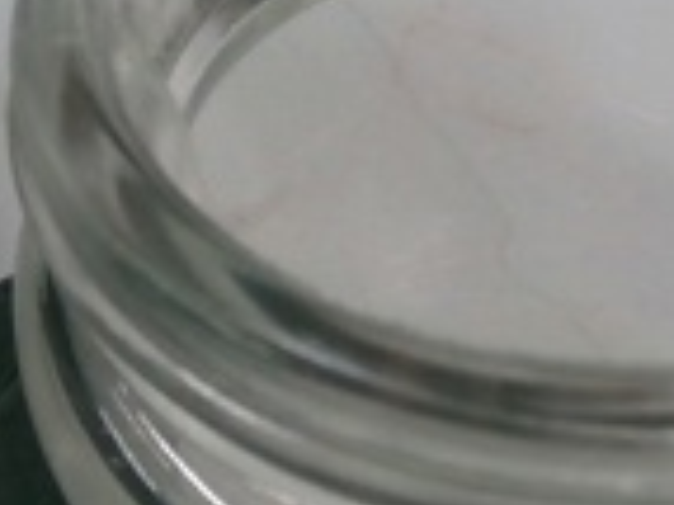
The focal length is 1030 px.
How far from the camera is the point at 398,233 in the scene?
9.02 inches

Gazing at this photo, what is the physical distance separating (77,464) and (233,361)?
0.52 inches

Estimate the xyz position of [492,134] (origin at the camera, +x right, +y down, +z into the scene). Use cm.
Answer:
(3.9, -2.9, 25.0)

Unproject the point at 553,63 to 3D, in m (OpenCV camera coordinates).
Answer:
(0.058, -0.050, 0.267)

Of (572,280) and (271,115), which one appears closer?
(572,280)

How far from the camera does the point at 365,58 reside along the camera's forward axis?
26.9 centimetres

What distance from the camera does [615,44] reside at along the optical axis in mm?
271

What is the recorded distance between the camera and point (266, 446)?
2.97 inches

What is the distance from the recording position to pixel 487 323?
0.211 metres

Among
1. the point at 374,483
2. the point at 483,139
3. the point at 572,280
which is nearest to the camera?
the point at 374,483

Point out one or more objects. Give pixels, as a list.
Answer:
- glass jar (591, 370)

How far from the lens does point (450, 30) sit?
0.906ft

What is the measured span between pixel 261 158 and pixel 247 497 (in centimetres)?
17.5

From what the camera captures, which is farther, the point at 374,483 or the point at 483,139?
the point at 483,139

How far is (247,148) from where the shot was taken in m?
0.248

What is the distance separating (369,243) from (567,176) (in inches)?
2.04

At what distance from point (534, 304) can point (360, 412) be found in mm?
147

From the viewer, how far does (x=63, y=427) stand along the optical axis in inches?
3.02
